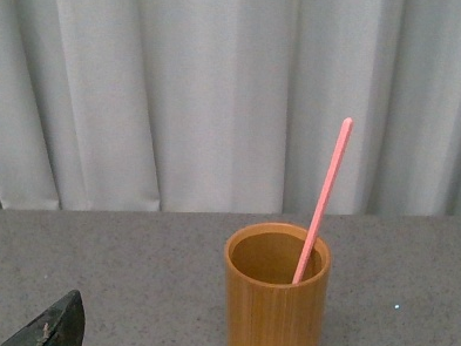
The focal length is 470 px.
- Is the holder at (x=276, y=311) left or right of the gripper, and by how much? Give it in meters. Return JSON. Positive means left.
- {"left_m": -0.027}
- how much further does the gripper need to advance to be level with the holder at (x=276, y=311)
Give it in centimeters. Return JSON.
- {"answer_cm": 18.1}
